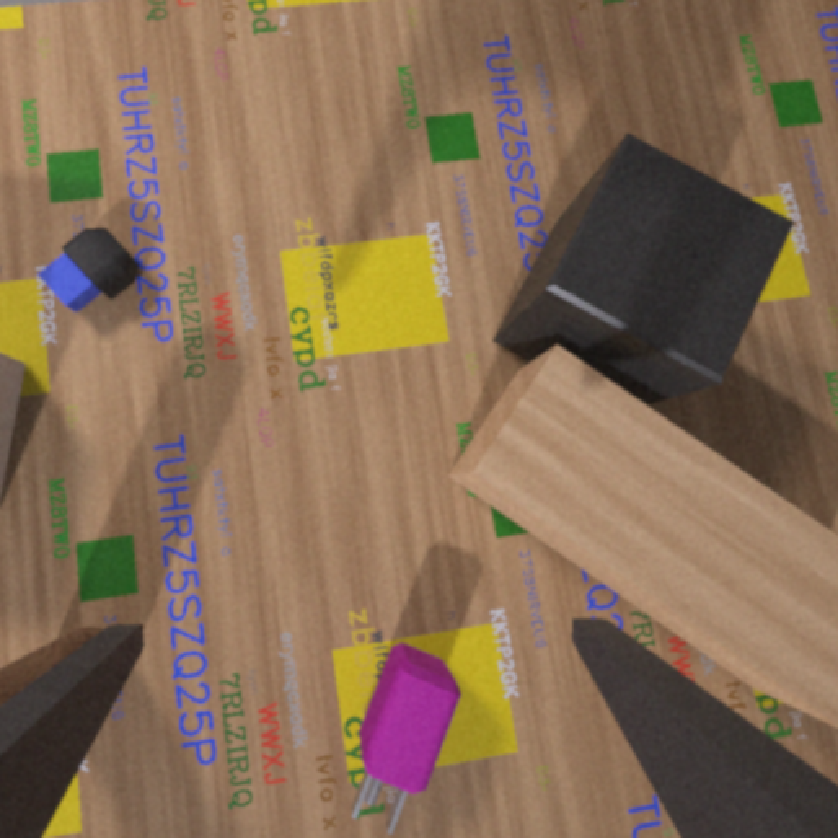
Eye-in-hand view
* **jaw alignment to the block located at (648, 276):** Right 0.090 m, up 0.083 m
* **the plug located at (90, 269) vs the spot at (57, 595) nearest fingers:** The spot at (57, 595)
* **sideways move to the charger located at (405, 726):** Right 0.015 m
